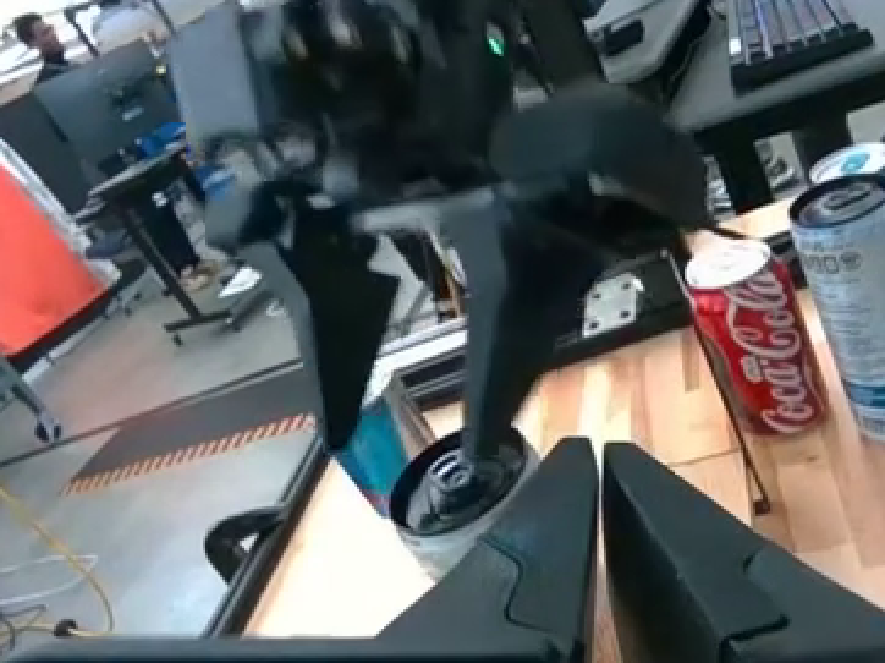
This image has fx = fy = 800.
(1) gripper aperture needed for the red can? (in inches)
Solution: 2.1
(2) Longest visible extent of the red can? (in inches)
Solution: 5.1
